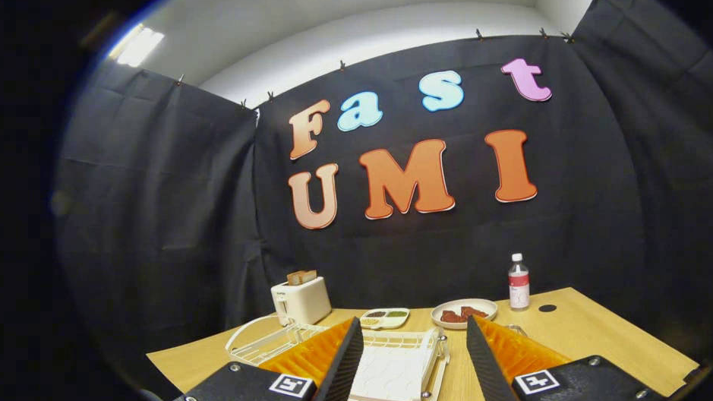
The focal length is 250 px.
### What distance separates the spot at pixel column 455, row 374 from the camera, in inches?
About 12.0 in.

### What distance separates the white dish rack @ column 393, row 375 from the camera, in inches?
About 13.3 in.

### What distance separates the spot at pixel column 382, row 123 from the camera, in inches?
About 38.8 in.

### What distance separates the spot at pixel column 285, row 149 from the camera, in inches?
About 48.2 in.

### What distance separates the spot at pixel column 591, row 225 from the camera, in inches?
About 21.6 in.

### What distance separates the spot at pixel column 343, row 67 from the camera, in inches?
About 46.2 in.

